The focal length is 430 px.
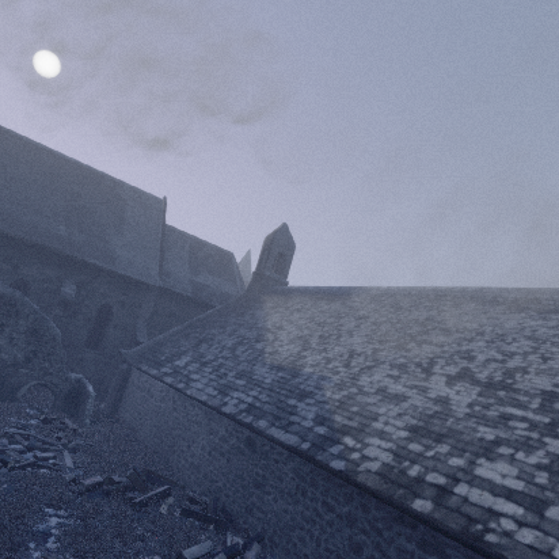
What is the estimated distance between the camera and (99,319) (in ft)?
76.0

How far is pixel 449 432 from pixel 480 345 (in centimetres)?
381

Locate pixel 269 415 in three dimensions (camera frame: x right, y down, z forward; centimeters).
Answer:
(-32, 378, 1200)

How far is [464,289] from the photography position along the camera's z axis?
1581 centimetres

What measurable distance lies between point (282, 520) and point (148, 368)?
11.2 m

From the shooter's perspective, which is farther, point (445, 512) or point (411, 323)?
point (411, 323)

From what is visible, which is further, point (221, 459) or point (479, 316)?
point (479, 316)

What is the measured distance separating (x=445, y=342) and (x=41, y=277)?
18.9 meters

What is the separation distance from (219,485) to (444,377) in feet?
22.6

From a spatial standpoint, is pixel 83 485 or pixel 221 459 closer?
pixel 83 485

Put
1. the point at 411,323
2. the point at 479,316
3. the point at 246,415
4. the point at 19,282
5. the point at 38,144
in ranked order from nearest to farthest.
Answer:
the point at 246,415 → the point at 479,316 → the point at 411,323 → the point at 19,282 → the point at 38,144

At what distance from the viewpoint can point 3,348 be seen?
16.4 metres

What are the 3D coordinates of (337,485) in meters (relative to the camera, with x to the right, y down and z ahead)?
(1.17, 4.30, 9.18)

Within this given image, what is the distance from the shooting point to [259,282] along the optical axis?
2530 centimetres

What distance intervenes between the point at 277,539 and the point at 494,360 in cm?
676

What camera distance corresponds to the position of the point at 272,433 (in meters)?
11.1

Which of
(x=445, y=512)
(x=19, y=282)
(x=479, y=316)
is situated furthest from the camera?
(x=19, y=282)

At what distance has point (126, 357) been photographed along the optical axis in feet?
71.6

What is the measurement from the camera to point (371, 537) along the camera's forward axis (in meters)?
8.18

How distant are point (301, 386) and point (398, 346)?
3.16 m

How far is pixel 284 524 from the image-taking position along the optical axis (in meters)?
9.94

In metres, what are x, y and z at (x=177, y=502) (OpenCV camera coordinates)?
(-2.86, 6.18, 11.87)

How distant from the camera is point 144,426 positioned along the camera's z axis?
58.1 ft
